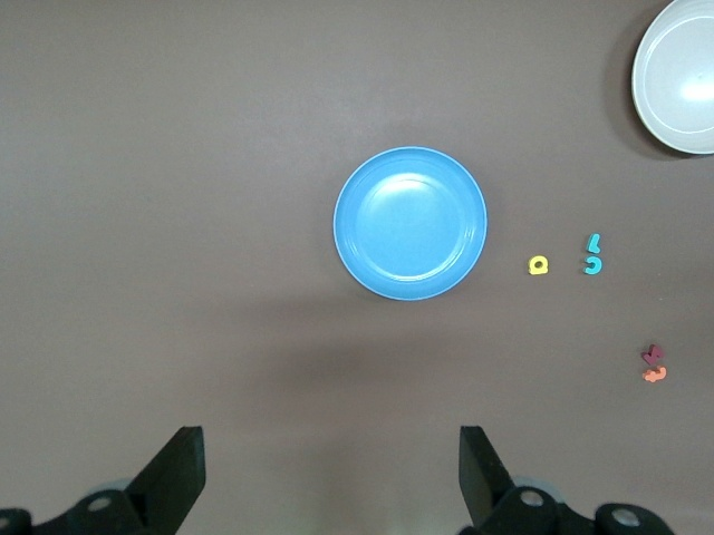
The blue plate has a width of 20 centimetres.
